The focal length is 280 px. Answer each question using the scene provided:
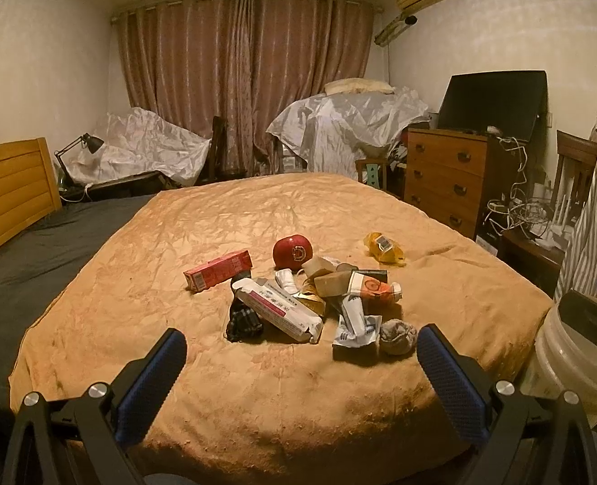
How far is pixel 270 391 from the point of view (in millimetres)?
285

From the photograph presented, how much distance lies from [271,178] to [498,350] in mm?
1314

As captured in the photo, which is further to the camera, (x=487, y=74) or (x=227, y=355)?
(x=487, y=74)

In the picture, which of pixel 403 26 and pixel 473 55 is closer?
pixel 473 55

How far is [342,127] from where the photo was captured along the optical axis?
78.37 inches

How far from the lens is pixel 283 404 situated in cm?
26.4

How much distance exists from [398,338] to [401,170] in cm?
191.4

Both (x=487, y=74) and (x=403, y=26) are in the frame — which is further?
(x=403, y=26)

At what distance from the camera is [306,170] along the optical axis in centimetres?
222.6

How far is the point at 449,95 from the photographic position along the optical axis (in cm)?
162.0

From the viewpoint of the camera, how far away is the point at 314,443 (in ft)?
0.749

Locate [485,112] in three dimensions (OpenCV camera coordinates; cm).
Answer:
(113.7, -81.3, 128.5)

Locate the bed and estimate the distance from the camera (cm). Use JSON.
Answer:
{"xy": [255, 390], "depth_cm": 28.7}

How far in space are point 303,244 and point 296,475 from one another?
39.7cm

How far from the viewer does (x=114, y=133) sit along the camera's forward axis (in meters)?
1.800

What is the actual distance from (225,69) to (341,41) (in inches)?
47.86

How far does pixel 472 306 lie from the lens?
15.73 inches

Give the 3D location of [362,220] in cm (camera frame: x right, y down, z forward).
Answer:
(19.2, -6.7, 81.7)
